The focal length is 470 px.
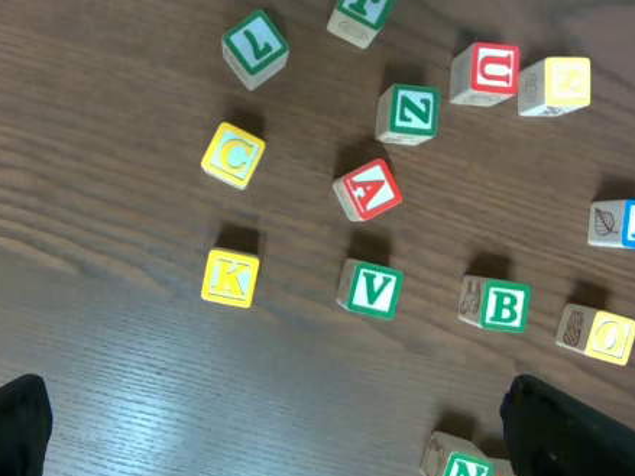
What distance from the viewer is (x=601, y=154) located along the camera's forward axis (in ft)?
1.13

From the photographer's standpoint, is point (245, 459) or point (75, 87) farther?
point (245, 459)

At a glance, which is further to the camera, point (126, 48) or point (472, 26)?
point (472, 26)

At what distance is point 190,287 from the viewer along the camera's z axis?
299 mm

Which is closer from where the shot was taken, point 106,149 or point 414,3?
point 106,149

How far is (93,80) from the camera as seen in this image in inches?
11.27

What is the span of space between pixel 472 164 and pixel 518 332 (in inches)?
4.46

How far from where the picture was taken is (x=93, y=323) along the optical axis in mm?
289

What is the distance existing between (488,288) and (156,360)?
215 mm

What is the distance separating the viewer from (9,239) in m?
0.28

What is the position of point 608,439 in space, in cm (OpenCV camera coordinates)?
(4.3, 3.0, 7.4)

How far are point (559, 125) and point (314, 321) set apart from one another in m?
0.22

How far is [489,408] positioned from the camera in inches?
13.21

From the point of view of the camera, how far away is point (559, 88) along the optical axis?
1.002ft

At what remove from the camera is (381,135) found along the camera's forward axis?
30.4 centimetres

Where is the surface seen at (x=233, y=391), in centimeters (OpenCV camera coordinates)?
(-5.6, 10.1, 30.5)

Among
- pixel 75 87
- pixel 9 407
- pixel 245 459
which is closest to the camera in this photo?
pixel 9 407

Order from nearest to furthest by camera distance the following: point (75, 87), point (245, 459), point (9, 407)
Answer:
1. point (9, 407)
2. point (75, 87)
3. point (245, 459)

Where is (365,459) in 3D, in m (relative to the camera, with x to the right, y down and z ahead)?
(0.031, 0.150, 0.321)

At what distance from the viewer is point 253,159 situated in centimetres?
27.5

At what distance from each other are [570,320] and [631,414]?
89 mm

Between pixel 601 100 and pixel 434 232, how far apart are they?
15.0 cm

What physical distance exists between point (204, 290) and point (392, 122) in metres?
0.15
